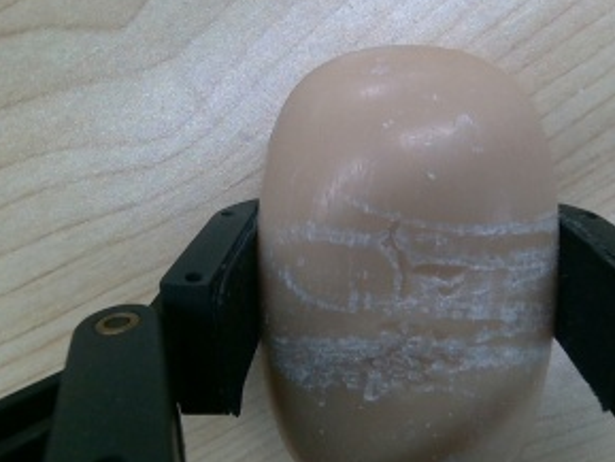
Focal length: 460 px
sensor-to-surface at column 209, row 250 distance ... 3 inches
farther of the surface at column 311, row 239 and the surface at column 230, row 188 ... The surface at column 230, row 188
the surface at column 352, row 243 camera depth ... 3 inches
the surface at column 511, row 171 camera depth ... 3 inches
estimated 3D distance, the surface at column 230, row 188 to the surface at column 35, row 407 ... 2 inches
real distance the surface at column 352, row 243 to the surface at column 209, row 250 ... 1 inch
